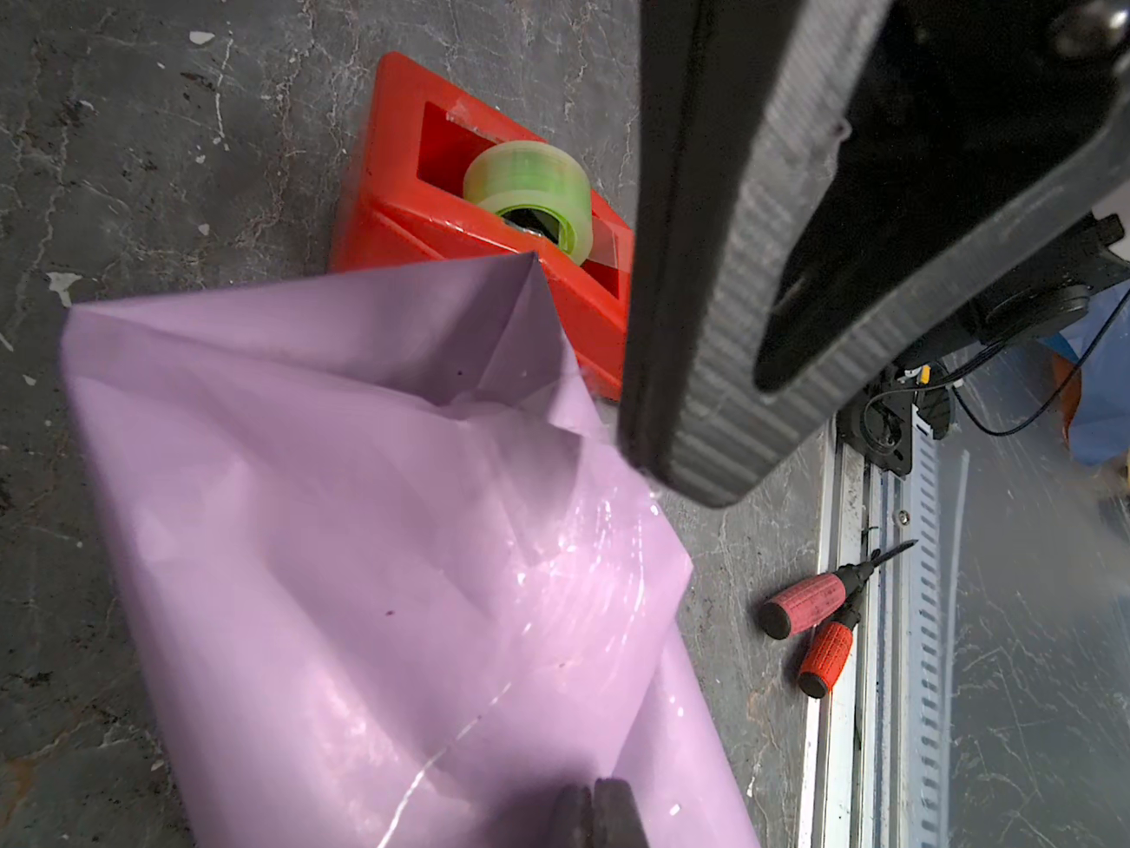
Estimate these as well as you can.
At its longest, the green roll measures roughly 43 millimetres.
